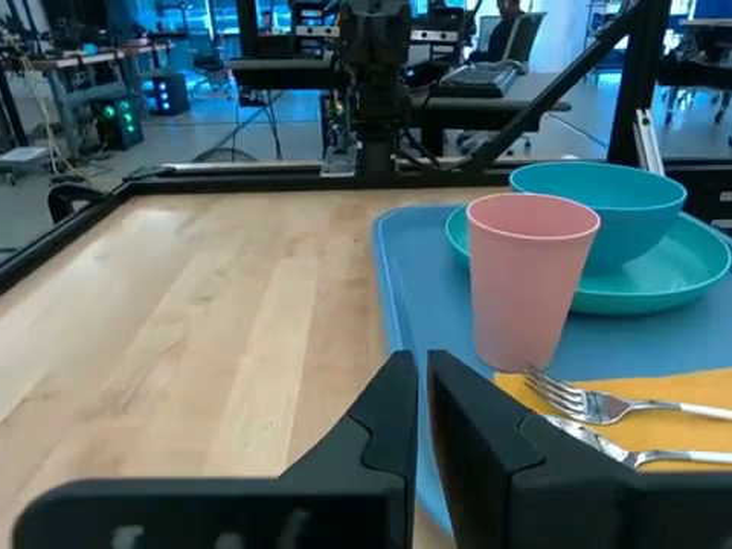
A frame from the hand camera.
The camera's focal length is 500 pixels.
[INFO] the point at (147, 327)/the point at (499, 349) closer to camera: The point at (499, 349).
[INFO] the point at (72, 147)/the point at (476, 301) closer to camera: The point at (476, 301).
[INFO] the point at (516, 105)/the point at (720, 243) closer to camera: The point at (720, 243).
[INFO] the point at (500, 478) camera depth: 2.4 inches.
